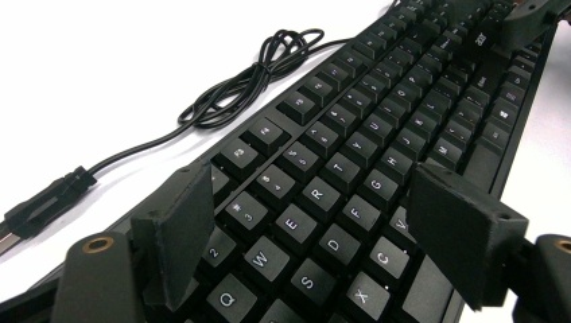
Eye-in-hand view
Prompt: Relative to the camera, is the USB plug at pixel (41, 202) farther off than point (346, 81)? True or false?
Response: False

Prompt: What is the depth value of the letter keys at pixel (323, 195) (m)?
Response: 0.132m

Prompt: Is it point (482, 139) or point (450, 55) that's closer to the camera?
Response: Point (482, 139)

Prompt: Which of point (416, 265) or point (248, 109) is the shorter distance from the camera?
Response: Point (416, 265)

Prompt: Would you say point (523, 147) lies more than 0.4m from where the camera is? True or false?
Response: False

Prompt: What's the z-distance of point (296, 160) from the camera (m)?
Response: 0.140m

